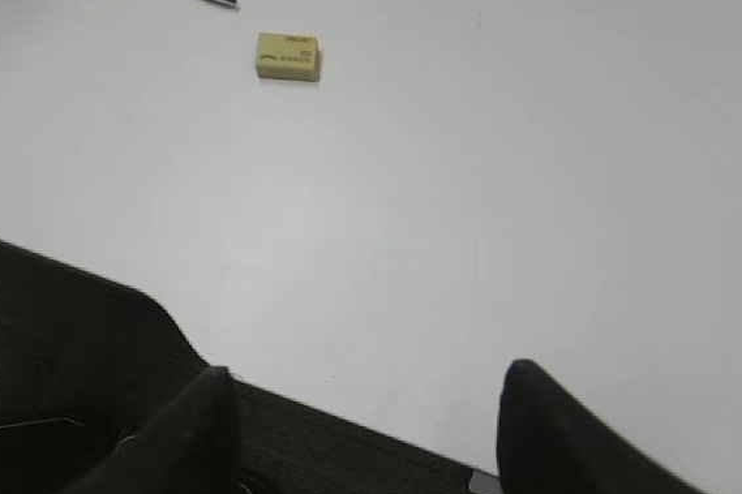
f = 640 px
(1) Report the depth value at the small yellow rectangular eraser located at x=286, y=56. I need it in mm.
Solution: About 341 mm
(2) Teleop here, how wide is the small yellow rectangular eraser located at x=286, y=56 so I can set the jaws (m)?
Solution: About 0.032 m
